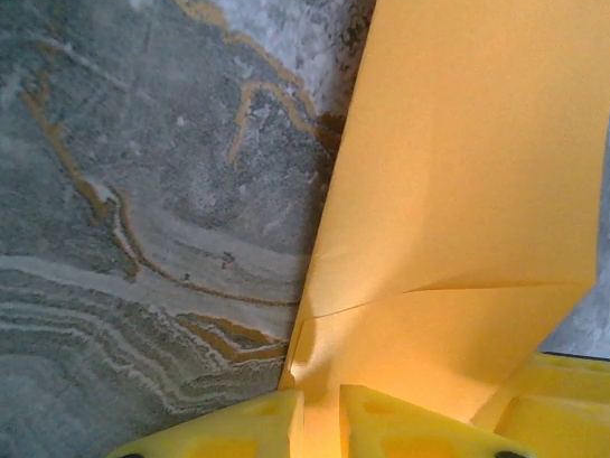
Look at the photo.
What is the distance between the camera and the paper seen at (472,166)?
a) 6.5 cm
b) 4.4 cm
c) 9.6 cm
c
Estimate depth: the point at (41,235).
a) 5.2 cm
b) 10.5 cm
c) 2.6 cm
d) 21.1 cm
a
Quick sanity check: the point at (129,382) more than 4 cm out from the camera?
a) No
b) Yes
b
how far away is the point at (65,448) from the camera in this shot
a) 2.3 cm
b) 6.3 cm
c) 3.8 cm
b
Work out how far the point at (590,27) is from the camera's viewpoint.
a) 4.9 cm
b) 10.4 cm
b
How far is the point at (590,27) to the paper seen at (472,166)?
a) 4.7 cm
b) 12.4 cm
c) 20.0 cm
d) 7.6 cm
a
